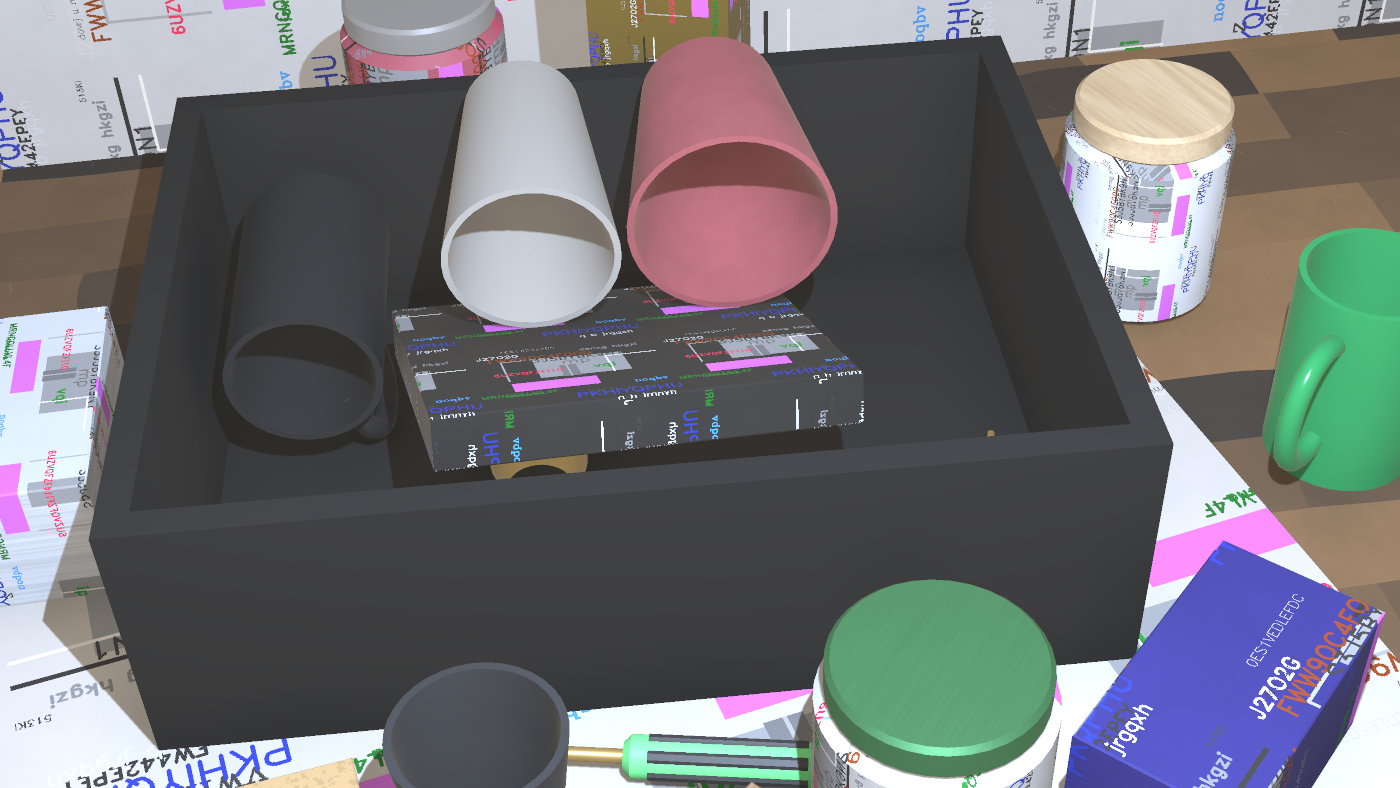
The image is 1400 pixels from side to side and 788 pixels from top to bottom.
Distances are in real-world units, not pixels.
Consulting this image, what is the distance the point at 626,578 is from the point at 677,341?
125mm

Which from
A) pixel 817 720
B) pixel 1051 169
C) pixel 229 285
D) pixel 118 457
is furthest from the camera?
pixel 229 285

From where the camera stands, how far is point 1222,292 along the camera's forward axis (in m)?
0.981

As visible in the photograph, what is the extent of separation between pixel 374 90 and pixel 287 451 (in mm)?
177

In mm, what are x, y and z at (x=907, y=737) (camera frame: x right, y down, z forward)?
(69, 114, 641)

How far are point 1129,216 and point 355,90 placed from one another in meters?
0.374

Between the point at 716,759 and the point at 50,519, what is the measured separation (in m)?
0.300

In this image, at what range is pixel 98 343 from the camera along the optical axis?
0.871m

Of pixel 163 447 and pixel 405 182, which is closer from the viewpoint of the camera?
pixel 163 447

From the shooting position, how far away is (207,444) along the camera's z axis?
86.1cm

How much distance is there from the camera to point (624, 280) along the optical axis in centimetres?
99.7

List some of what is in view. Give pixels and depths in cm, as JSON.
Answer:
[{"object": "mug", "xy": [1340, 365], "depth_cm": 82.8}, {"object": "cup", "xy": [724, 193], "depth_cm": 90.7}]

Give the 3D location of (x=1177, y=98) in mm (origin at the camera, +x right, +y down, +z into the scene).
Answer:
(227, -140, 916)

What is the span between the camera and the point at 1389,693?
0.780 metres

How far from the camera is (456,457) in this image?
0.747 metres

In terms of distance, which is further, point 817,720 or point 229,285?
point 229,285

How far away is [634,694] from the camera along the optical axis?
0.782 metres

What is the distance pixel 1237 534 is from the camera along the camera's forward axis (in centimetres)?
85.1
